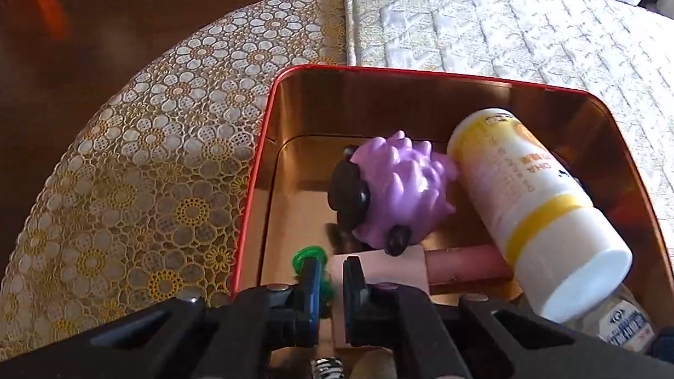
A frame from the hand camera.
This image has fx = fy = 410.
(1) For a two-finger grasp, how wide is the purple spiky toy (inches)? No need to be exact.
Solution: 2
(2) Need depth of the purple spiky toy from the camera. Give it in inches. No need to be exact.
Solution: 7
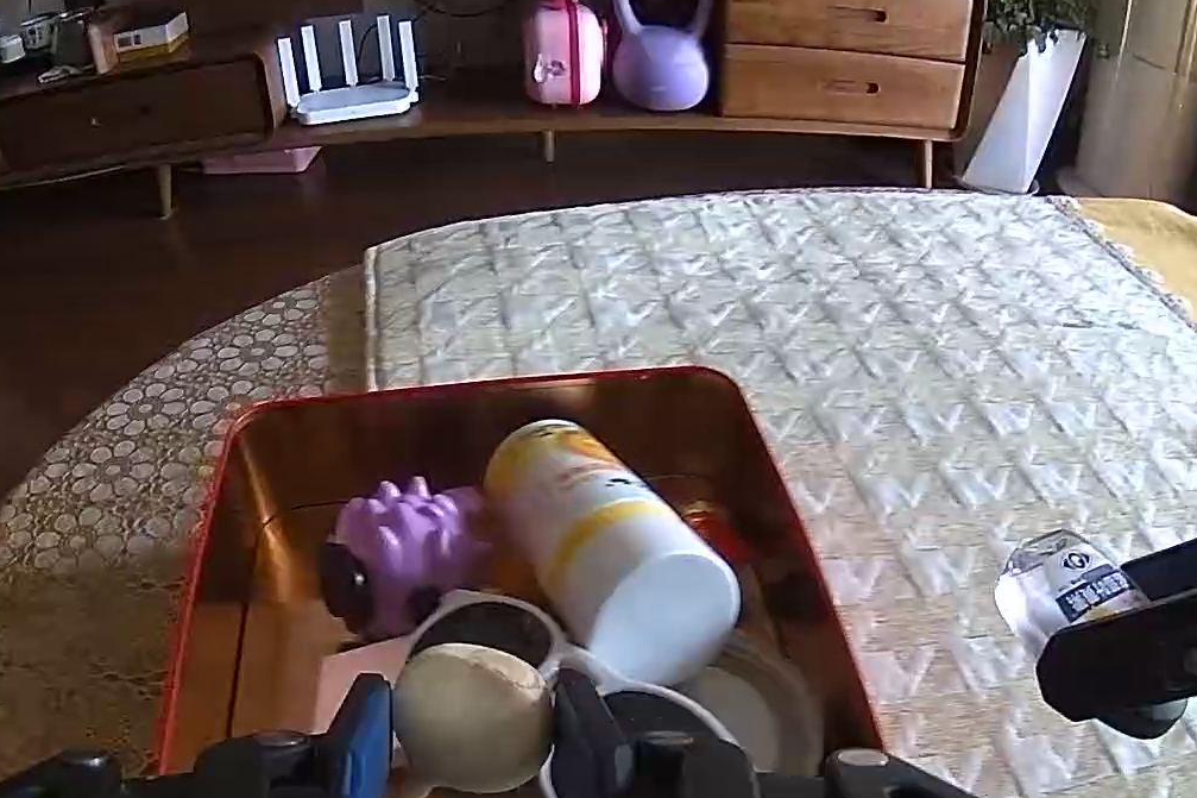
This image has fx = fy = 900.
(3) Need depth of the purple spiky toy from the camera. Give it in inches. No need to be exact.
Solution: 11
